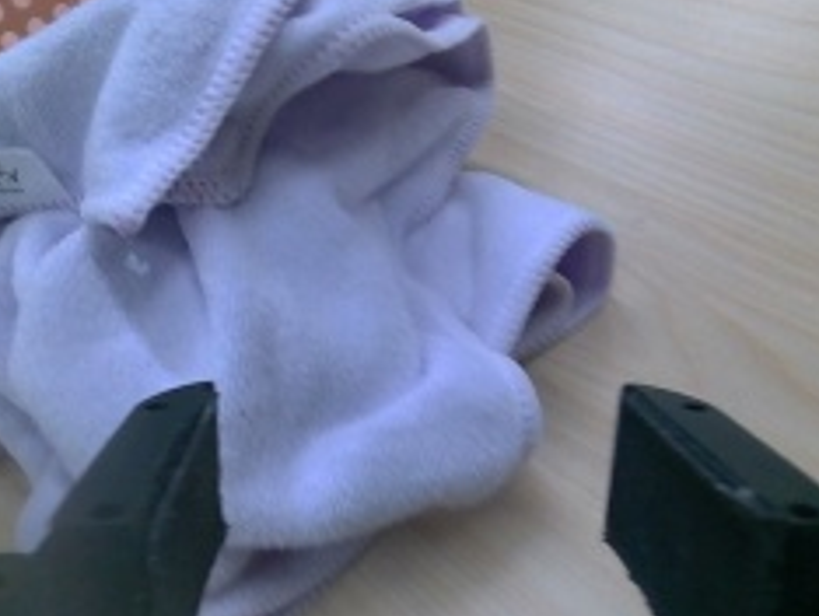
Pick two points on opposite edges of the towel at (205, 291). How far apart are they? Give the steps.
Physical size ≈ 14.1 cm
Endpoints: (32, 35), (372, 537)
Size in pixels = √((372 - 32)² + (537 - 35)²) = 606 px
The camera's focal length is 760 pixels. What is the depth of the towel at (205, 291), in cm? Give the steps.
Depth = focal length × physical size / size in pixels = 760 × 14.1 / 606 = 17.7 cm
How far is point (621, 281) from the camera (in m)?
0.223
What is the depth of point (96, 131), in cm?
17.1
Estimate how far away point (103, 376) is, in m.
0.168
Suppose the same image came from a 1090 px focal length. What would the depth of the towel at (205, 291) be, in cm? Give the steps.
Depth = focal length × physical size / size in pixels = 1090 × 14.1 / 606 = 25.4 cm
